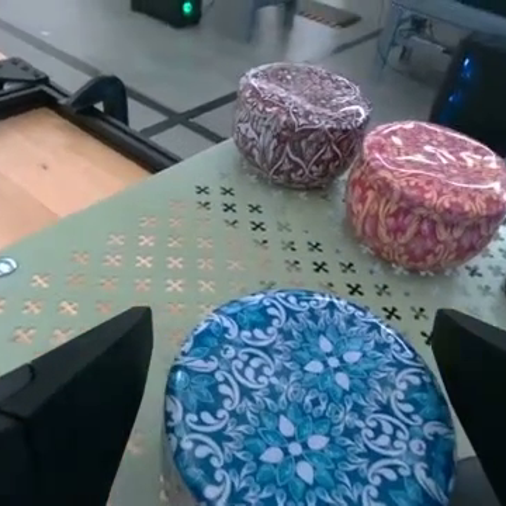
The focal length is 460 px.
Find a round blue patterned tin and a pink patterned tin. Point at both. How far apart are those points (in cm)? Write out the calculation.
Round blue patterned tin: pixel (307, 394), depth ~ 8.9 cm
Pink patterned tin: pixel (426, 190), depth ~ 17.0 cm
Offset across the image ~ 7.4 cm
Depth offset = 17.0 - 8.9 = 8.1 cm
Straight-line distance = sqrt(offset across the image**2 + depth offset**2) = sqrt(7.4**2 + 8.1**2) = 11.0 cm
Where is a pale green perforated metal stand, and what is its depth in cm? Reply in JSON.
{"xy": [89, 267], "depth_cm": 16.2}
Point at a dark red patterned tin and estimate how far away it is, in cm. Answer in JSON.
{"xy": [300, 120], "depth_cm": 18.8}
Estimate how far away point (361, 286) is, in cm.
17.8
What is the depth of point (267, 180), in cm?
21.6
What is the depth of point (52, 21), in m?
2.748
